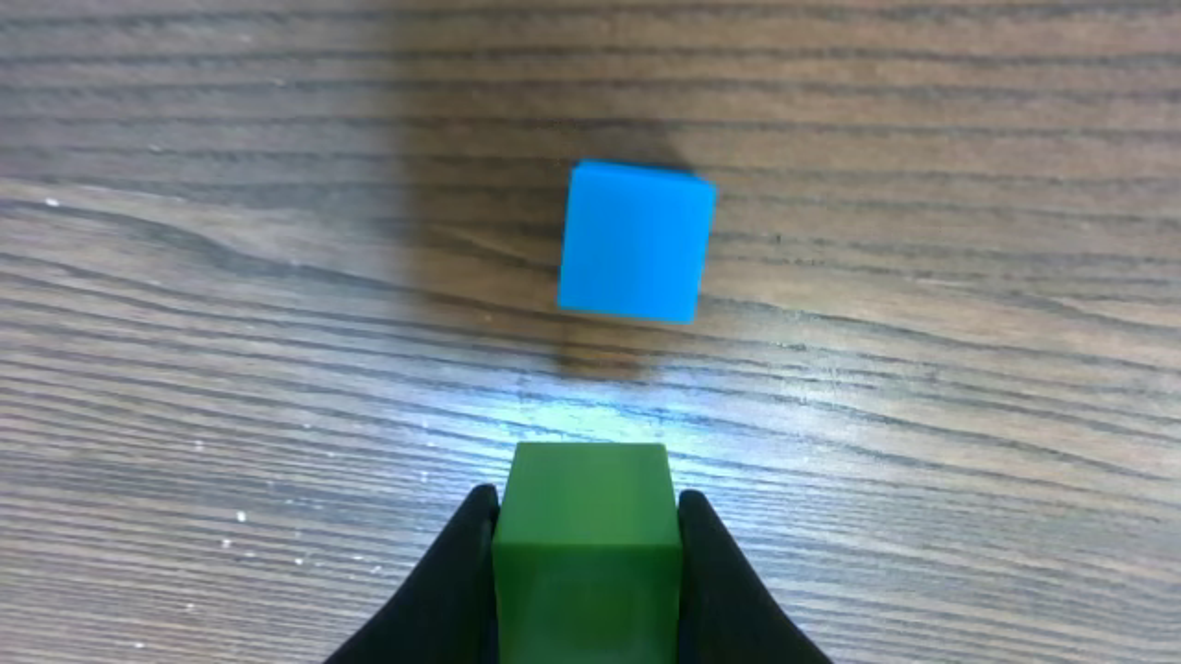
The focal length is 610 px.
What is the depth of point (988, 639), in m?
0.170
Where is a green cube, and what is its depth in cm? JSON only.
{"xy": [585, 552], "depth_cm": 7.8}
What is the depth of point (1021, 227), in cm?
13.2
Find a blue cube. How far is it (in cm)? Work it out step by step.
Position in the image: (635, 240)
Opposite edges: (627, 316), (645, 166)
Apparent span = sqrt((645 - 627)^2 + (316 - 166)^2) = 151 px
Actual span: about 2.8 cm
Distance from the camera = focal length * actual span / apparent span = 610 * 2.8 / 151 = 11.3 cm
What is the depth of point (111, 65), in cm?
12.8
